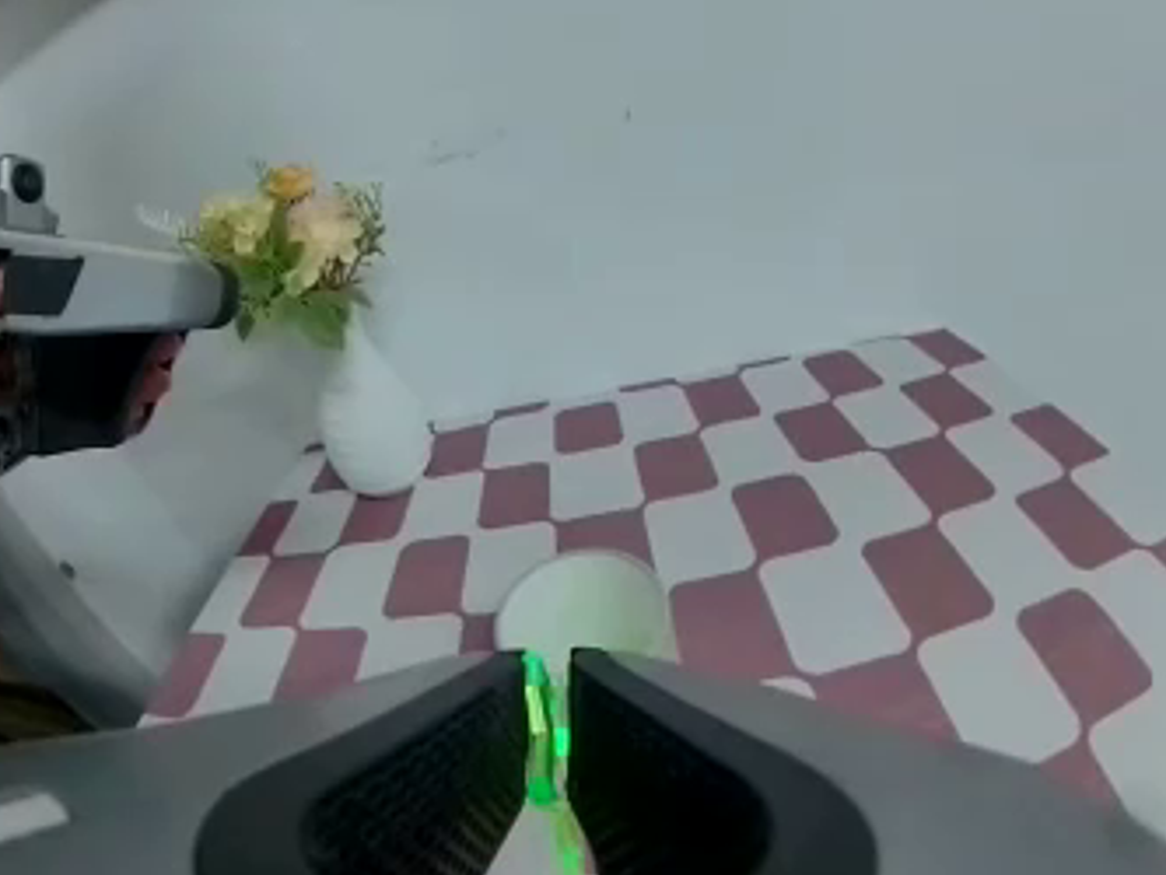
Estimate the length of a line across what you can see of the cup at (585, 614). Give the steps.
Physical size ≈ 11.8 cm
Opposite edges: (494, 638), (663, 594)
Size in pixels = √((663 − 494)² + (638 − 594)²) = 175 px
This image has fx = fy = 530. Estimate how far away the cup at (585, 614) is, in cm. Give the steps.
Depth = focal length × physical size / size in pixels = 530 × 11.8 / 175 = 35.7 cm
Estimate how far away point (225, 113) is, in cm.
44.9
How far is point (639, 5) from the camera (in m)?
0.412
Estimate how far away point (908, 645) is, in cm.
26.5
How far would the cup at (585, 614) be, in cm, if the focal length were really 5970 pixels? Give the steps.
Depth = focal length × physical size / size in pixels = 5970 × 11.8 / 175 = 402.5 cm
